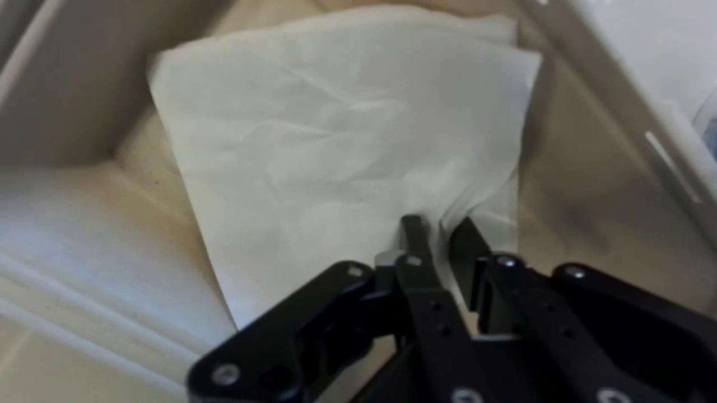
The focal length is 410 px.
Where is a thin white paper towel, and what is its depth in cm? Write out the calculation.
Pixel: (342, 115)
Edge pixels: (188, 193), (530, 90)
Size in the image = √((530 − 188)² + (193 − 90)²) = 357 px
True size ≈ 12.8 cm
Distance = focal length × true size / size in the image = 410 × 12.8 / 357 = 14.7 cm
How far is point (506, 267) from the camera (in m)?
0.124
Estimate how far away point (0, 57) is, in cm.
11.2
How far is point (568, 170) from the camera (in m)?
0.150
